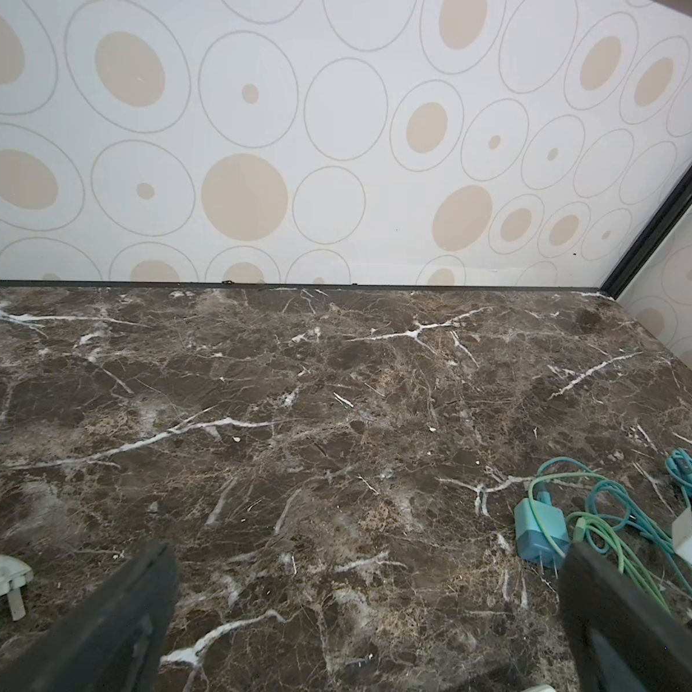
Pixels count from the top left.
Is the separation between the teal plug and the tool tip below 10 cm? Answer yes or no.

No.

